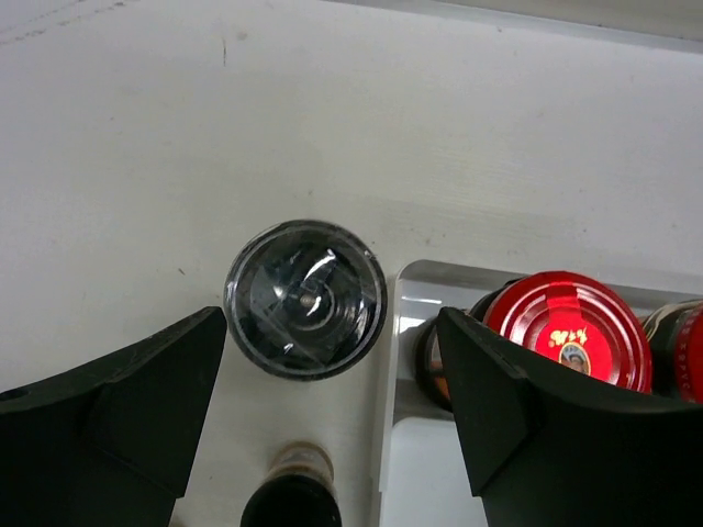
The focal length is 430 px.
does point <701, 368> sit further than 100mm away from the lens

yes

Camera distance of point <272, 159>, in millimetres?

approx. 317mm

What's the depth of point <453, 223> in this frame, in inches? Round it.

approx. 12in

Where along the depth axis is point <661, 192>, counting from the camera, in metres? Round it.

approx. 0.33m

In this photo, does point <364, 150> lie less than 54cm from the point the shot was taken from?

yes

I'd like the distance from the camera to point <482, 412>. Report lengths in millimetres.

approx. 104mm

